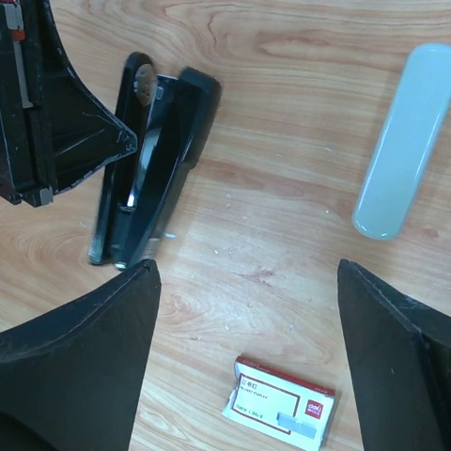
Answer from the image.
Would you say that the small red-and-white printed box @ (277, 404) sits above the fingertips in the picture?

no

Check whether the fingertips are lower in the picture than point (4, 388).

no

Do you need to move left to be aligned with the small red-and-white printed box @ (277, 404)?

no

